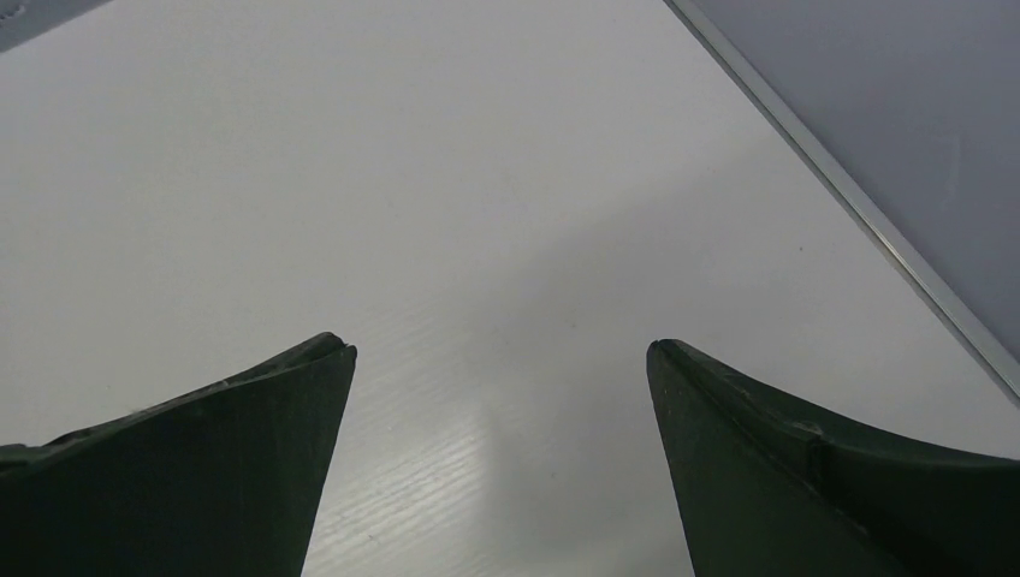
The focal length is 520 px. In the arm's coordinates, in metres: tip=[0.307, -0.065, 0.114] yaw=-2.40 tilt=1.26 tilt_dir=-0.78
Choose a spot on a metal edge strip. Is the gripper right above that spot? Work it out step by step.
Metal edge strip: pixel (968, 329)
Where the gripper would land: (537, 408)
Gap right in the image ≈ 0.202 m
Gap up in the image ≈ 0.032 m
Image right, in the arm's axes = (cos(yaw), sin(yaw)) = (cos(-2.40), sin(-2.40)) = (-0.737, -0.675)
Image up, in the arm's axes = (-sin(yaw), cos(yaw)) = (0.675, -0.737)
Move = gap right × image right + gap up × image up = 0.202 × (-0.737, -0.675) + 0.032 × (0.675, -0.737) = (-0.127, -0.160) m
Goal = tip + move = (0.307, -0.065) + (-0.127, -0.160) = (0.180, -0.225) m
Length of the move = √((-0.127)² + (-0.160)²) = 0.204 m
Lined up (within 0.02 m)? 0.204 ≥ 0.02, so no
